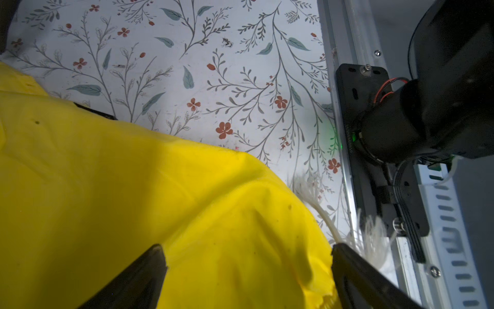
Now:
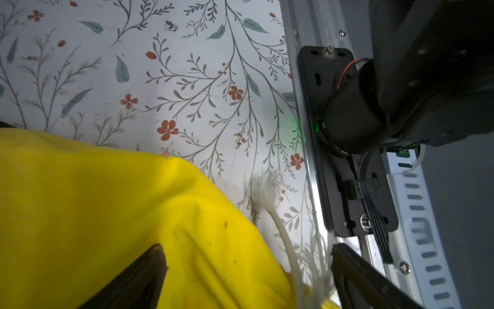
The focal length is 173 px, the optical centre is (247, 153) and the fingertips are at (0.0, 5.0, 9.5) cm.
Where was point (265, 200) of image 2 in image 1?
[309, 196]
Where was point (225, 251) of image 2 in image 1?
[289, 227]
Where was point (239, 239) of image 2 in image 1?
[300, 220]
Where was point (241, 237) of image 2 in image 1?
[302, 218]
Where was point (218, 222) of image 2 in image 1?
[284, 205]
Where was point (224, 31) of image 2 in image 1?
[271, 48]
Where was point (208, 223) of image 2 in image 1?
[276, 204]
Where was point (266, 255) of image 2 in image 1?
[320, 236]
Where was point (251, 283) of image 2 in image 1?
[309, 255]
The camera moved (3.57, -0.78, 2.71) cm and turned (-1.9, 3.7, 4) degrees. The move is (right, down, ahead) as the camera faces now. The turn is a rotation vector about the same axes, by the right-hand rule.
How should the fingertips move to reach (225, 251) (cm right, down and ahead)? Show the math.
Match in image 1: (289, 227)
Lens distortion: small
Corrected for the turn = (289, 227) rotated by (1.9, -3.7, -4) degrees = (282, 217)
Parallax in x = 282 - 225 = 57 px
Pixels from centre = 282 - 247 = 35 px
Depth = (focal length * move right - pixels from centre * move ahead) / parallax = (173 * 3.57 - 35 * 2.71) / 57 = (617.61 - 94.85) / 57 = 522.76 / 57 = 9.2 cm
Right of the camera: about -1.1 cm
Down from the camera: about 4.8 cm
From the fingertips = (right, down, depth) - fingertips = (-1.1, 4.8, 9.2) - (0.0, 5.0, 9.5) = (-1.1, -0.2, -0.3) cm
Between the fingers? yes
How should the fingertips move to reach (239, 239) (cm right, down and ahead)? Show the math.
Match in image 1: (300, 220)
Lens distortion: small
Corrected for the turn = (300, 220) rotated by (1.9, -3.7, -4) degrees = (292, 209)
Parallax in x = 292 - 239 = 53 px
Pixels from centre = 292 - 247 = 45 px
Depth = (focal length * move right - pixels from centre * move ahead) / parallax = (173 * 3.57 - 45 * 2.71) / 53 = (617.61 - 121.95) / 53 = 495.66 / 53 = 9.4 cm
Right of the camera: about -0.4 cm
Down from the camera: about 4.3 cm
From the fingertips = (right, down, depth) - fingertips = (-0.4, 4.3, 9.4) - (0.0, 5.0, 9.5) = (-0.4, -0.7, -0.1) cm
Between the fingers? yes
